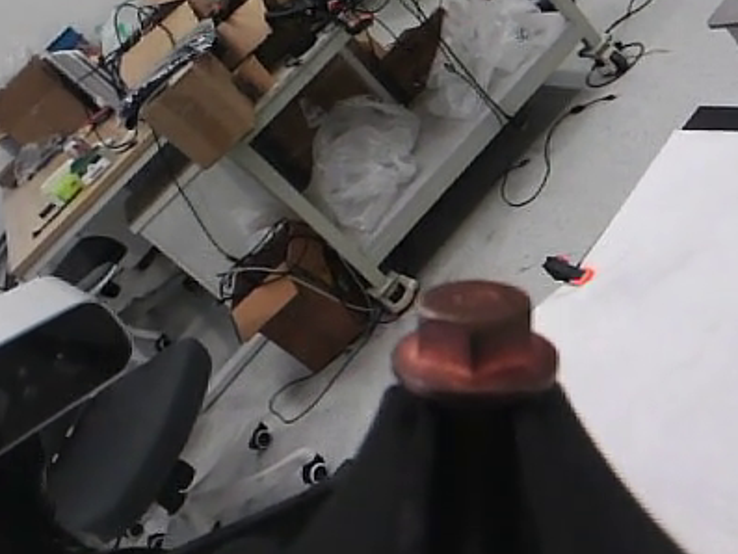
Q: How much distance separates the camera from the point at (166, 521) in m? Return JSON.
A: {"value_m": 2.71}
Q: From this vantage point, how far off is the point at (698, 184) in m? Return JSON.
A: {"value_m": 0.73}
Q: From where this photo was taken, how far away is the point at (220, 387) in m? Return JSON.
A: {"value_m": 3.17}
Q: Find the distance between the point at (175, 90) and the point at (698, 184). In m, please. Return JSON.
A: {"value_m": 1.71}
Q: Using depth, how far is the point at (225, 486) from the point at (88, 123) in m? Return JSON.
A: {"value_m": 1.74}
